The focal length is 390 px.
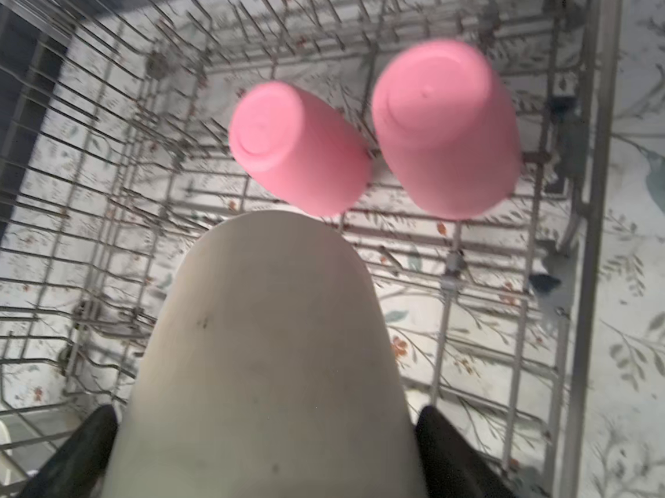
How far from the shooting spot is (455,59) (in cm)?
19.7

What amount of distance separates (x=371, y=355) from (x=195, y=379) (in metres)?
0.039

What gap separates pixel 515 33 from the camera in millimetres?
340

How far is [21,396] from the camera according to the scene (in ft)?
1.674

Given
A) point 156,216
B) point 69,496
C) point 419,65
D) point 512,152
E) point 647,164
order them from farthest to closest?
1. point 156,216
2. point 647,164
3. point 512,152
4. point 419,65
5. point 69,496

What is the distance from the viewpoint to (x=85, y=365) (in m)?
0.468

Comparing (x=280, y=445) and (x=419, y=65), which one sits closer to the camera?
(x=280, y=445)

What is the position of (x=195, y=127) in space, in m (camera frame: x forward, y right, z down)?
(0.475, -0.179, -0.148)

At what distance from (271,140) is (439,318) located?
0.186m

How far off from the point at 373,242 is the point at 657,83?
22.1cm

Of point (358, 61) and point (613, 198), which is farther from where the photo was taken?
point (358, 61)

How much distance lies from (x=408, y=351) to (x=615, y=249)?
5.99 inches

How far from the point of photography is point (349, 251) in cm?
11.8

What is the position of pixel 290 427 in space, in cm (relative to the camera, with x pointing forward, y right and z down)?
(7.2, -0.8, 2.9)

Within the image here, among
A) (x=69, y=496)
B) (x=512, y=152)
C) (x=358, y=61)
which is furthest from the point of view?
(x=358, y=61)

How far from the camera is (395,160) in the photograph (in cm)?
22.5

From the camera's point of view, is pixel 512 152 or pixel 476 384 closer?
pixel 512 152

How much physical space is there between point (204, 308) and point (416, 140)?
14.8 cm

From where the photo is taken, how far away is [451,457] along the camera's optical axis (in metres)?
0.088

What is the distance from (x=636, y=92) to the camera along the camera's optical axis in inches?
11.96

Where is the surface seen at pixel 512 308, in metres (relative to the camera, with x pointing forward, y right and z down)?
(0.309, 0.125, 0.037)

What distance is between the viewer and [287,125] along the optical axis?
0.770 ft

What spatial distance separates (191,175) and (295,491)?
0.446 meters
